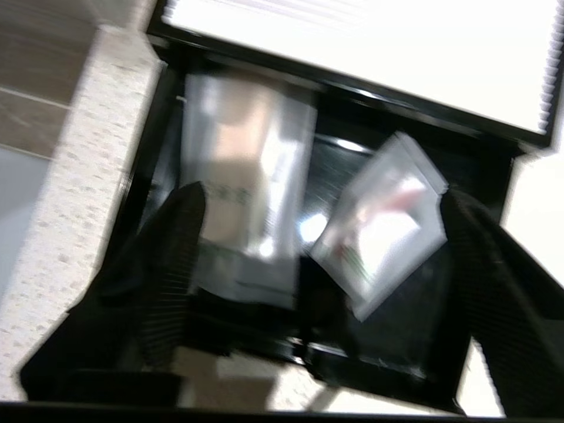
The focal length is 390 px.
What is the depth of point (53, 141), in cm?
52.8
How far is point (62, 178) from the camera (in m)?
0.246
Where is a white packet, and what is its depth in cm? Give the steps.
Pixel: (382, 237)
Edges: (329, 275), (437, 170)
Span in pixels = √((437 - 329)² + (275 - 170)²) = 151 px
Real span ≈ 9.0 cm
Depth = focal length × real span / span in pixels = 390 × 9.0 / 151 = 23.2 cm
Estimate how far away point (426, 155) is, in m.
0.236
